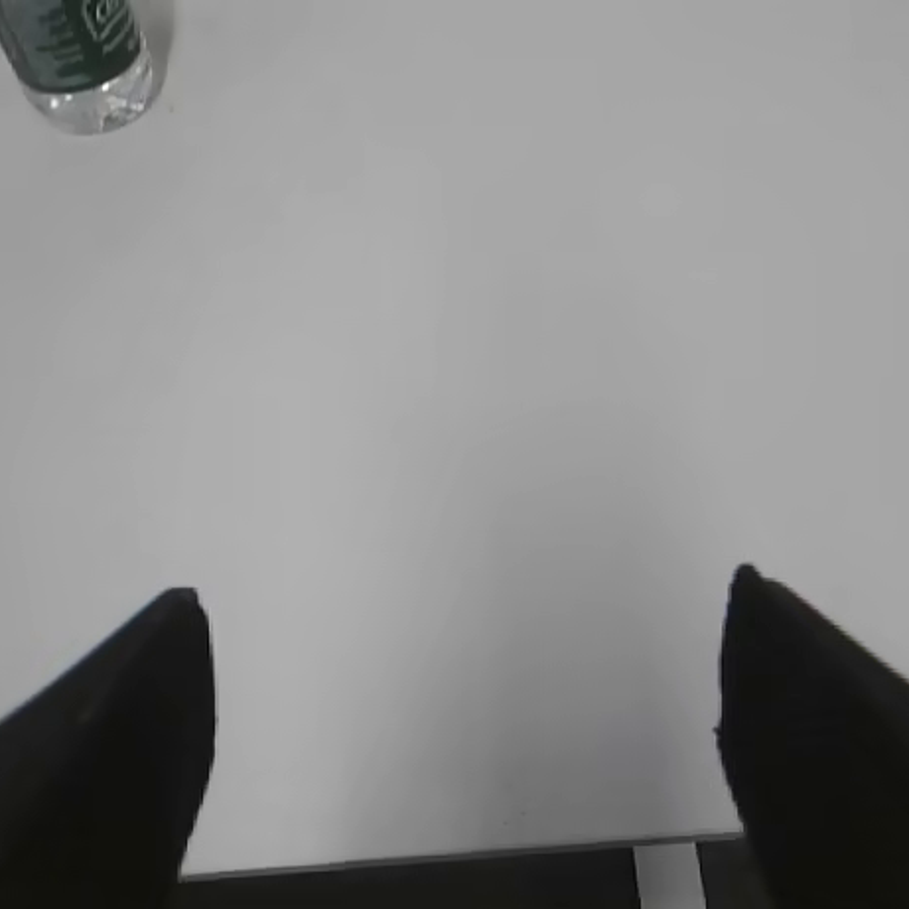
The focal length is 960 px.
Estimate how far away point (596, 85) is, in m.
0.480
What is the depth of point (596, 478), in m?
0.371
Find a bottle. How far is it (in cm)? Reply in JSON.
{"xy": [79, 54], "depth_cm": 42.5}
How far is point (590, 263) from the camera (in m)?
0.424
